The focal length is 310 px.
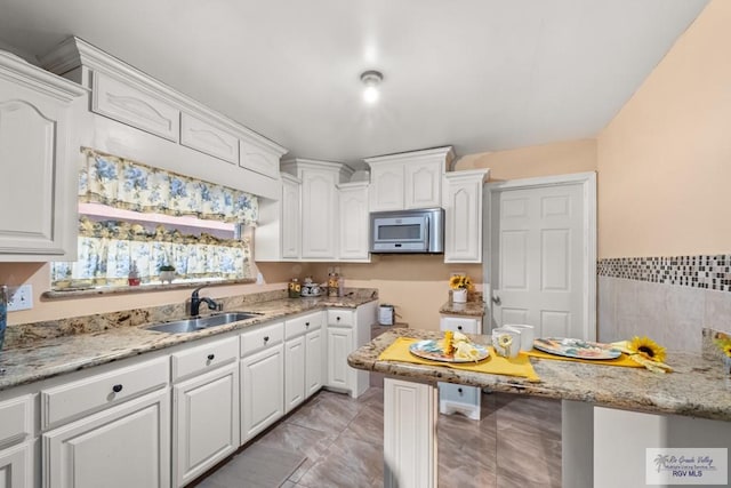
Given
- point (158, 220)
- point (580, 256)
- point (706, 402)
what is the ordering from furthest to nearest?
point (580, 256) → point (158, 220) → point (706, 402)

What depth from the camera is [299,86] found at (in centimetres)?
189

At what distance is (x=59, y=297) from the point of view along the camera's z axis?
5.41ft

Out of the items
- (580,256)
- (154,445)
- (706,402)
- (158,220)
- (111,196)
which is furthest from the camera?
(580,256)

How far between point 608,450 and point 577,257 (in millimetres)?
2266

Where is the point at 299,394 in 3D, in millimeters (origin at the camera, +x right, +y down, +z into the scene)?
(-546, 1254, 2609)

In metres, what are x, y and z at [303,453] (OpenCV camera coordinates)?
(-0.41, 1.37, 2.06)

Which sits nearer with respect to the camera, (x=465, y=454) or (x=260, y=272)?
(x=465, y=454)

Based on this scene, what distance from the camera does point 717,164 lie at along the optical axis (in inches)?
48.8

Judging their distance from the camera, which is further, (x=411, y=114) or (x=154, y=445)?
(x=411, y=114)

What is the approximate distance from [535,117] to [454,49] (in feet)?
3.65

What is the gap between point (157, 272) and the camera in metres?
2.19

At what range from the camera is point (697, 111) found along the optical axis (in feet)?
4.47

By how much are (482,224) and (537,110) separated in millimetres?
1064

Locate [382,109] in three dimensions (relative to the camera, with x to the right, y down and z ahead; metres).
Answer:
(0.12, -0.94, 2.18)

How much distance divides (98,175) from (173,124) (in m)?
0.50

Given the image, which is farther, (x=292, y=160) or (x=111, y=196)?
(x=292, y=160)

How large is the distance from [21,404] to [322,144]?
7.99ft

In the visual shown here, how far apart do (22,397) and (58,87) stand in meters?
1.26

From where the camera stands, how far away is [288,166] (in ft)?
10.6

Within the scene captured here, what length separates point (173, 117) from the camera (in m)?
1.93

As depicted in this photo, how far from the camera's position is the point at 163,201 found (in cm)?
211

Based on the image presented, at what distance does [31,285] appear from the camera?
1.55m
